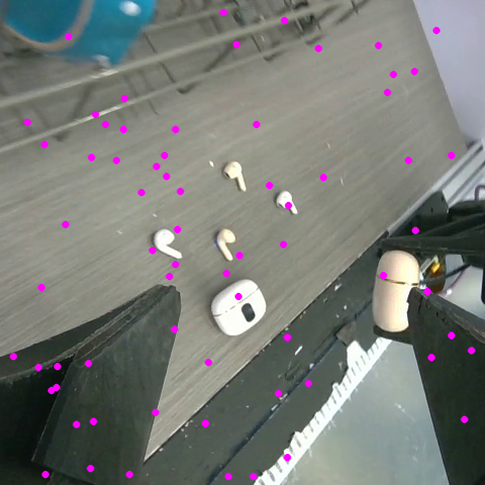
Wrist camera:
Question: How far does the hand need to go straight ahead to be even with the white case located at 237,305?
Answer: Counting only the direction the gripper points, the white case located at 237,305 is ahead of the jaw tips by 11.3 cm.

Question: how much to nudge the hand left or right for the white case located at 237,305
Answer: To line the gripper up with the white case located at 237,305, it needs to move 5.5 cm to the left.

